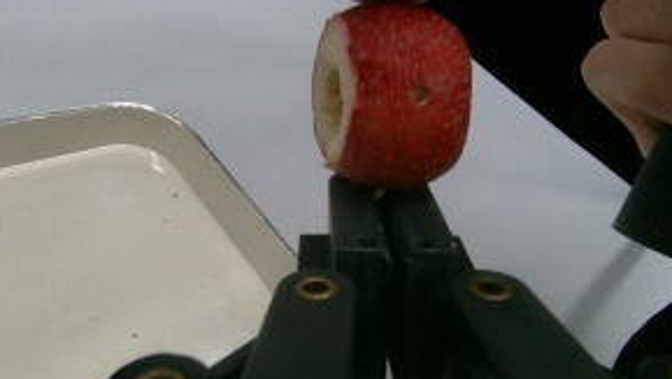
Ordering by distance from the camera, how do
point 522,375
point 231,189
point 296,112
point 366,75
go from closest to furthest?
point 522,375 → point 366,75 → point 231,189 → point 296,112

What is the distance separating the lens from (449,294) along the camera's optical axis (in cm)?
7.2

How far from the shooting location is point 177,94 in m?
0.263

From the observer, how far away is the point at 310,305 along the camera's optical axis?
6.9 cm

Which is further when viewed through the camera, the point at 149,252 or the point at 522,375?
the point at 149,252

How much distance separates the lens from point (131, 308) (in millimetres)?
172

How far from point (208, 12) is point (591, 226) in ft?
0.966

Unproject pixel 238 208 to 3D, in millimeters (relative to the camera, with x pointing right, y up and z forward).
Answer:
(-40, -8, 207)

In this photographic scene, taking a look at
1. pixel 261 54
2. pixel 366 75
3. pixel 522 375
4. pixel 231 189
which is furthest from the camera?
pixel 261 54

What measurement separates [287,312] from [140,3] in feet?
0.975

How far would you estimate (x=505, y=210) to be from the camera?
314 mm

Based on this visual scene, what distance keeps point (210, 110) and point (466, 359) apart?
0.225m

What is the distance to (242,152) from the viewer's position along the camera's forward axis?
253mm

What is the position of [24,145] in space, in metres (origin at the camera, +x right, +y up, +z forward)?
(-0.120, 0.017, 0.189)

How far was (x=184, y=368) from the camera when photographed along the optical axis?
0.061 meters

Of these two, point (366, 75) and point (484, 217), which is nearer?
point (366, 75)

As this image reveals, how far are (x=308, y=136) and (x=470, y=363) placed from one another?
0.747 ft

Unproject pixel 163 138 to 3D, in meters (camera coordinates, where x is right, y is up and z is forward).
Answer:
(-0.077, 0.023, 0.222)

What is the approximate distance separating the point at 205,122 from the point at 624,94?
0.194 m

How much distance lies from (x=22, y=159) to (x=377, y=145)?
16.5cm

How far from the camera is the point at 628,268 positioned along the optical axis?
324 millimetres

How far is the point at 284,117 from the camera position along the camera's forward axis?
289 mm
